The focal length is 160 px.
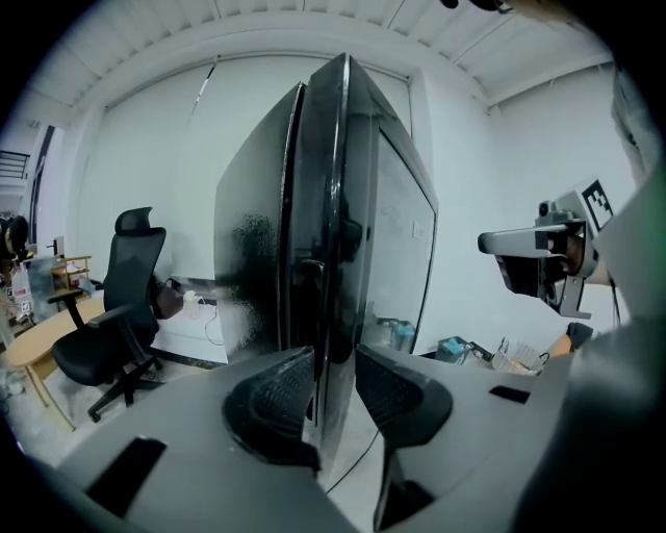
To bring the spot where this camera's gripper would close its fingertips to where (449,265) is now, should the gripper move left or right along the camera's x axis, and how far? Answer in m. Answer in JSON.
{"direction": "right", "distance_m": 0.819}

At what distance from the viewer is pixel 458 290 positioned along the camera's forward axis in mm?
1030

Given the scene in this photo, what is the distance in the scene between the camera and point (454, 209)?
92.6 centimetres

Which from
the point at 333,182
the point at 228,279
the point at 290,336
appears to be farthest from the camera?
the point at 228,279

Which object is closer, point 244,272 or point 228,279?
point 244,272

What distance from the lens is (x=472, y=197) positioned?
954 mm

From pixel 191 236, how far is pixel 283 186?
3.966 feet

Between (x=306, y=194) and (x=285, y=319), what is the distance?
0.269 ft

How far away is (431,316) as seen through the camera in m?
1.017

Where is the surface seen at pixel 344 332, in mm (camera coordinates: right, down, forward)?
(8, 43, 99)

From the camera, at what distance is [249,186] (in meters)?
0.124

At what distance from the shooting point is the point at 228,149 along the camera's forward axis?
786 mm

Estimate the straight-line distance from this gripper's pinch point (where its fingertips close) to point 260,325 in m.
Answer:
0.071

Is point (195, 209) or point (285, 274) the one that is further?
point (195, 209)

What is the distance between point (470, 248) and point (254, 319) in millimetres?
1461

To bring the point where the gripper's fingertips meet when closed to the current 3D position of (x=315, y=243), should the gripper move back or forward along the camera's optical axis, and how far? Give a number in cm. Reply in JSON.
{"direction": "back", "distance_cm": 2.2}

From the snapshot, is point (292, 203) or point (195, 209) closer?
point (292, 203)

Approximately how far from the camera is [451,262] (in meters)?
0.974

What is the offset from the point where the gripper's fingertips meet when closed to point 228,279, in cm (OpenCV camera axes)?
(-14.1, -3.8, 6.8)

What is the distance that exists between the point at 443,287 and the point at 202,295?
1738 millimetres

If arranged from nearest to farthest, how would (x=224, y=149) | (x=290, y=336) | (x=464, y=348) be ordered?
(x=290, y=336) → (x=224, y=149) → (x=464, y=348)

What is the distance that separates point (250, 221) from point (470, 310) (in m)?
1.687

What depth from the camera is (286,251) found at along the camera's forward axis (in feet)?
0.319

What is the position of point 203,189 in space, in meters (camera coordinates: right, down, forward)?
(-0.863, -0.516, 0.808)

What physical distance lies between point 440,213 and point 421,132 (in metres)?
0.676

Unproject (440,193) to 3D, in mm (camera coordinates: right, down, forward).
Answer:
(726, -501, 881)

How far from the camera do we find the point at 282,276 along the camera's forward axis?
10.0cm
